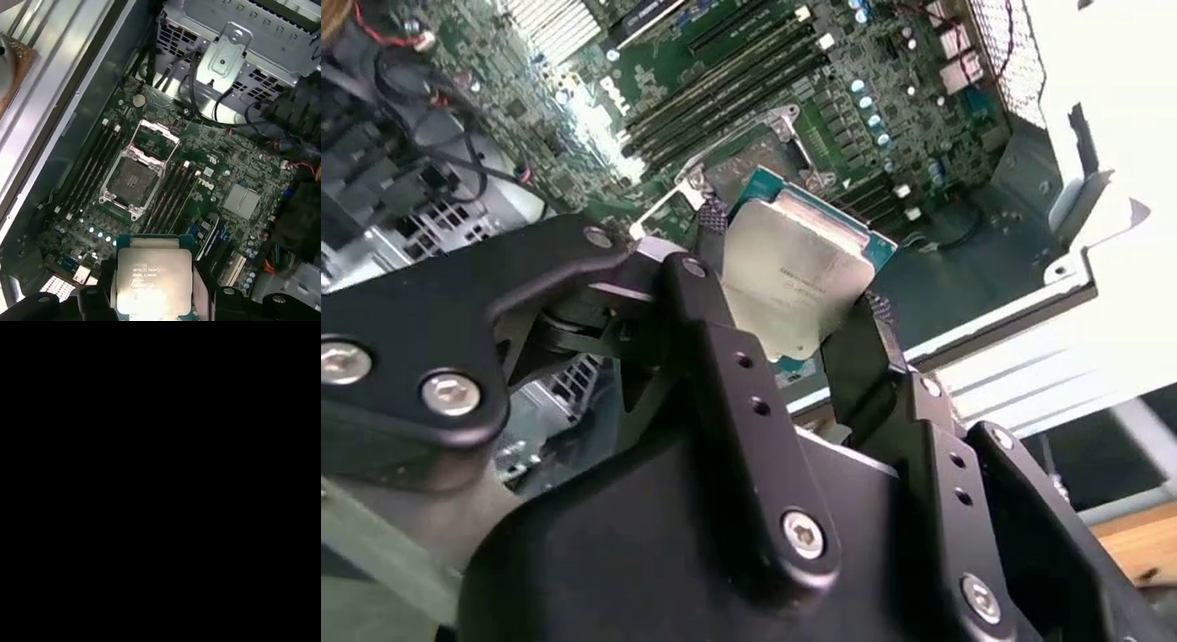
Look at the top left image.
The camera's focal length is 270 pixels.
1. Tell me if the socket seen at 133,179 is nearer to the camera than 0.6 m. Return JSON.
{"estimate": true}
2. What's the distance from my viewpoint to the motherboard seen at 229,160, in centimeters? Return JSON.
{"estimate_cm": 41.6}
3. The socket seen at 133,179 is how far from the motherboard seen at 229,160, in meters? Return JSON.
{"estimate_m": 0.149}
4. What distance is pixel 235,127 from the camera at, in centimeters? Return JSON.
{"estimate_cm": 43.0}
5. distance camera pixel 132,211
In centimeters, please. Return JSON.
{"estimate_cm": 39.6}
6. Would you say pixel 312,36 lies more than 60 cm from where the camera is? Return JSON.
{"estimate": false}
